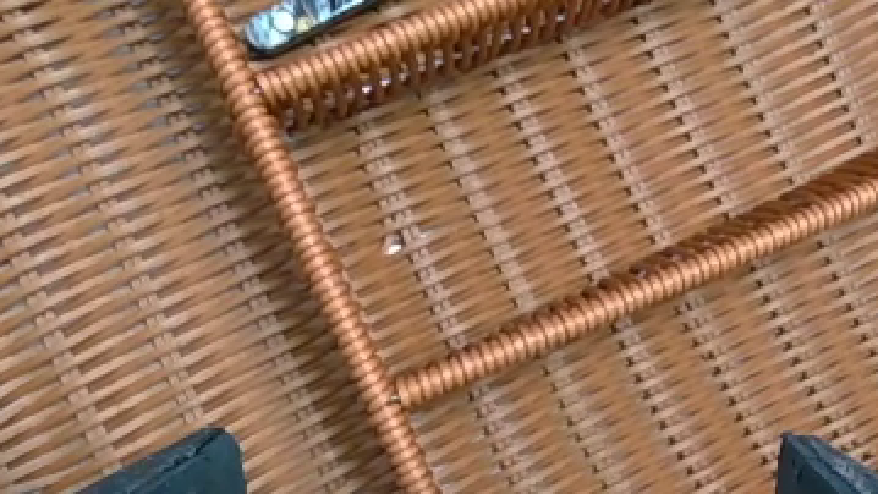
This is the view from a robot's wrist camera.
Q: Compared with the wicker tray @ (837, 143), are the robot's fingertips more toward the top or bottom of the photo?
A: Bottom
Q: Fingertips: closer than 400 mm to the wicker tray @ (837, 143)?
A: Yes
